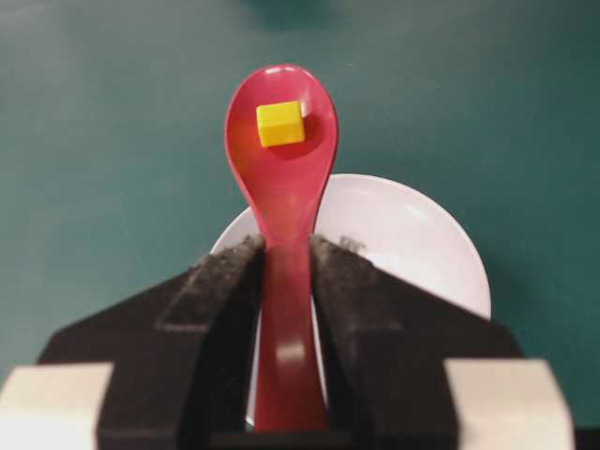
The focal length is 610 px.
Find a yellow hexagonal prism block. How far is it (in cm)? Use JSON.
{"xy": [278, 123], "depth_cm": 17.9}
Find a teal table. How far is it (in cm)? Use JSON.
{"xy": [93, 141], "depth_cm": 48.1}
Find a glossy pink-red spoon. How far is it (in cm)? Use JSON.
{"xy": [280, 177], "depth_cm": 17.8}
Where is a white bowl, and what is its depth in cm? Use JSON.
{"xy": [402, 233], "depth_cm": 34.9}
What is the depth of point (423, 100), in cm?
45.6
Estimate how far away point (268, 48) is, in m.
0.510
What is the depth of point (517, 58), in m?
0.466
